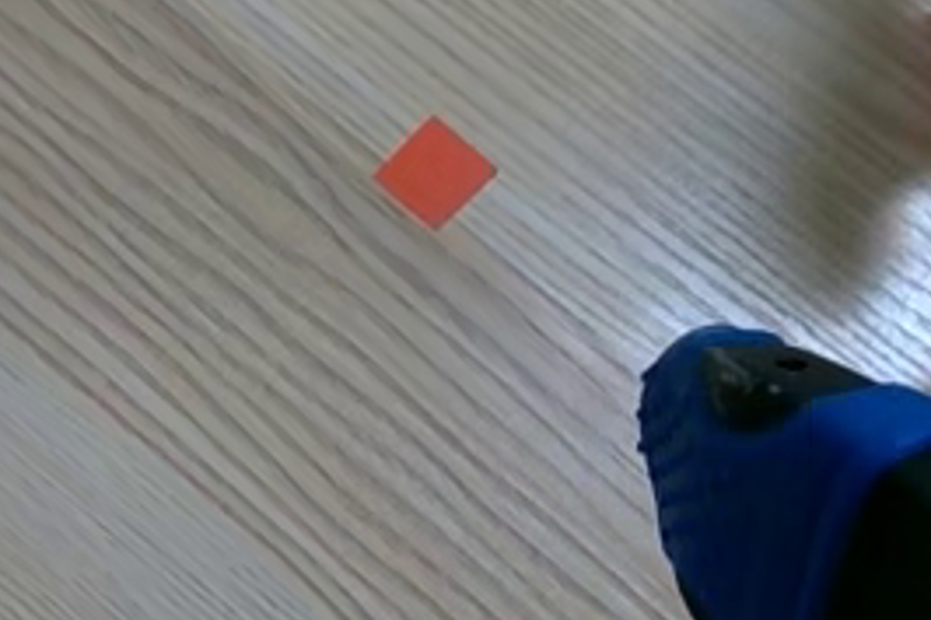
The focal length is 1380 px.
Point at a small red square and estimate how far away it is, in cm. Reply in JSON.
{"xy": [432, 173], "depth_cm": 31.0}
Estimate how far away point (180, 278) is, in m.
0.302
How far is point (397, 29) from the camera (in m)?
0.317
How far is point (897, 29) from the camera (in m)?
0.322
